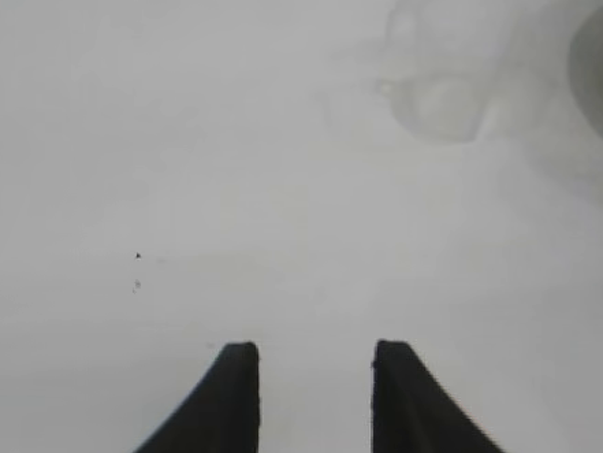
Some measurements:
Input: What's the distance from my viewpoint to the spot at pixel column 178, row 419? Report lengths in cm.
Output: 9.4 centimetres.
Input: Camera distance of the spot at pixel column 438, row 429? Report lengths in cm.
Output: 9.0 centimetres.
Input: What distance separates the spot at pixel column 77, row 49 from the camera? Report lengths in cm.
Output: 51.2 centimetres.
Input: Which one is closer up, the spot at pixel column 413, row 326 or the spot at pixel column 54, row 44?
Output: The spot at pixel column 413, row 326.
Input: Checking: how far is the spot at pixel column 427, row 251 from my camera right now? Report lengths in cm.
Output: 39.6 centimetres.
Input: Work out how far the spot at pixel column 3, row 236 is from the camera's viewpoint. Report lengths in cm.
Output: 42.2 centimetres.
Input: What distance is there between the spot at pixel column 54, row 44 and the spot at pixel column 77, row 49? Report lengths in cm.
Output: 1.9 centimetres.
